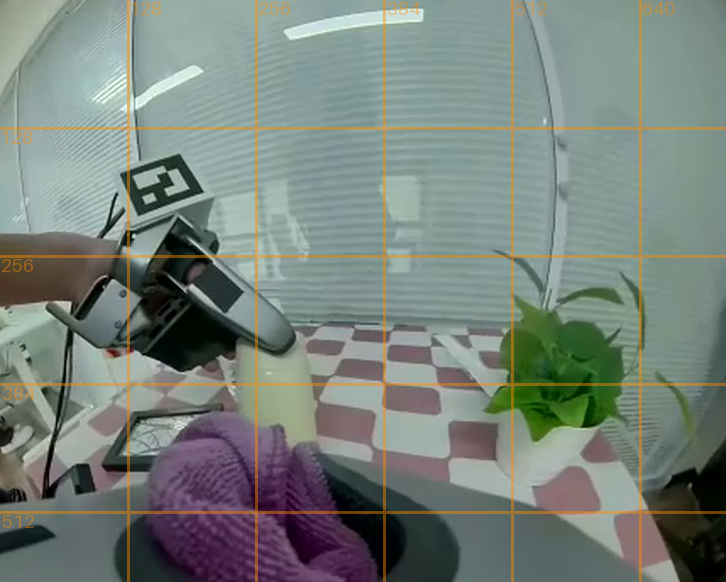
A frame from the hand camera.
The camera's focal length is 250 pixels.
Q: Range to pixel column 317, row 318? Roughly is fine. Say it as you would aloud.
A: Sixty-eight centimetres
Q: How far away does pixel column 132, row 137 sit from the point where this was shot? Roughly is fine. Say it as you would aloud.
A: Fifty-four centimetres
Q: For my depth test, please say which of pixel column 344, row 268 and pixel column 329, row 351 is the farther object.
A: Pixel column 344, row 268
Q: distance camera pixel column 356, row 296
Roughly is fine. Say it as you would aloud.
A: Sixty-five centimetres
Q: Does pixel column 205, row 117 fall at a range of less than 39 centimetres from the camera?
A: No
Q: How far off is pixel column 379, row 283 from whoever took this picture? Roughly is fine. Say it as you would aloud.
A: Sixty-four centimetres
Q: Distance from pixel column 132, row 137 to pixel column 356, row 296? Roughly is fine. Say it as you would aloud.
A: Eighty-five centimetres
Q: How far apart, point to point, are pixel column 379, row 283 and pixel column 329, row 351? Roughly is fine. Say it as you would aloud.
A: Twenty-two centimetres
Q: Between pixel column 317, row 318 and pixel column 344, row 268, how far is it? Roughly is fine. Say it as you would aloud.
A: Sixteen centimetres
